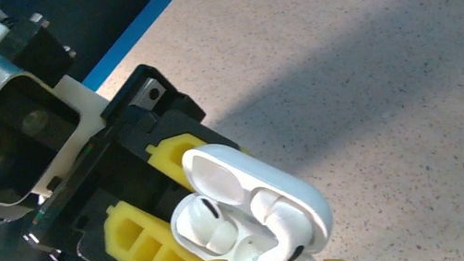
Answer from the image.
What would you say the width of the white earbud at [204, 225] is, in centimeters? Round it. 2 centimeters
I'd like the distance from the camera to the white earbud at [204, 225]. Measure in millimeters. 125 millimeters
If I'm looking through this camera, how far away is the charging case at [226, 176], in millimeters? 124 millimeters
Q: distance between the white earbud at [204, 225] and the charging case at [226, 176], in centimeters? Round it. 2 centimeters
